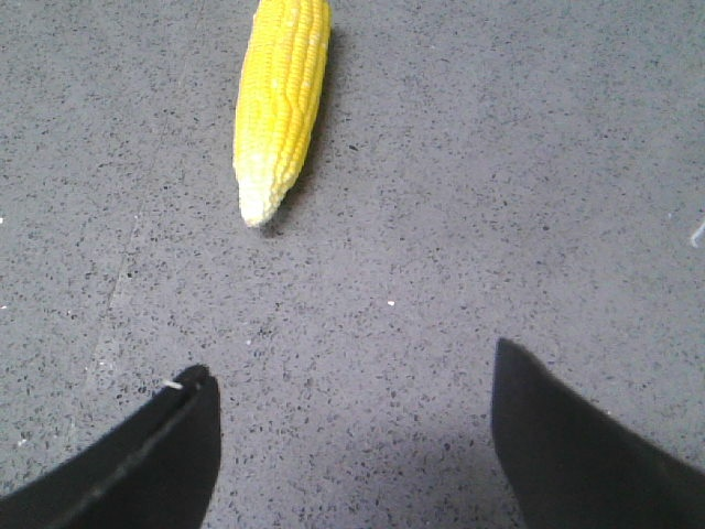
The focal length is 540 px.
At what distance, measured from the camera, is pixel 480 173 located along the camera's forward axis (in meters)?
0.336

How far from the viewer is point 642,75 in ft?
1.255

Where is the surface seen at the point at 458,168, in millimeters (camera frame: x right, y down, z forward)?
(68, -52, 338)

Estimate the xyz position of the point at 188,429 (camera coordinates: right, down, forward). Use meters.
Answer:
(-0.028, 0.031, 0.096)

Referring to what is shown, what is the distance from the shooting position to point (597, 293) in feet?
0.956

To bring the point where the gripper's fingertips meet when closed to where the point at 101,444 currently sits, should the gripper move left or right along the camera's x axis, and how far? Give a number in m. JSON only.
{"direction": "left", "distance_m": 0.040}

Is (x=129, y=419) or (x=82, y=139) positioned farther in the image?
(x=82, y=139)

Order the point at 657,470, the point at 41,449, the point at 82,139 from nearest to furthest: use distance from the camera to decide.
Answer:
the point at 657,470, the point at 41,449, the point at 82,139

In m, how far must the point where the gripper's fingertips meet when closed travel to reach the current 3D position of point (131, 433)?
0.049

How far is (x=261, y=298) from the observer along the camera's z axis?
29.0 centimetres

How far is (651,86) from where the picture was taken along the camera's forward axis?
0.377 m

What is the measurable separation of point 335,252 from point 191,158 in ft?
0.377

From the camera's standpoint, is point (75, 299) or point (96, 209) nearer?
point (75, 299)

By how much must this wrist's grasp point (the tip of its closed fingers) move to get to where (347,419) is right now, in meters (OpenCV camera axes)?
(-0.004, 0.047, 0.140)

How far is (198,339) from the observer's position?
10.91 inches

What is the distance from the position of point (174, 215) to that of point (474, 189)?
7.04 inches

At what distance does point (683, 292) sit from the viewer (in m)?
0.292

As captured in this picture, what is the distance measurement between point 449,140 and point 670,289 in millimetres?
152

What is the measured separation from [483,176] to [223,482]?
0.730ft

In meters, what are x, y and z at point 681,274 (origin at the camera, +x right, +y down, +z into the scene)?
(0.181, 0.013, 0.298)

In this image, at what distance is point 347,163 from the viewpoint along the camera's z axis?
340 millimetres

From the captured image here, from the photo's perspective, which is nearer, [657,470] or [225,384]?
[657,470]

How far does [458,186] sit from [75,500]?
0.289 m

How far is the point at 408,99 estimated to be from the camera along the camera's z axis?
37.0 centimetres

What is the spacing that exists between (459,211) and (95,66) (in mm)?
274

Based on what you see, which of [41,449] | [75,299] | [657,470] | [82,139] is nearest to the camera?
[657,470]

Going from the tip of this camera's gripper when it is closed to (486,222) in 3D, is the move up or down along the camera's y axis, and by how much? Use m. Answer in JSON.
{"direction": "up", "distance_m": 0.049}
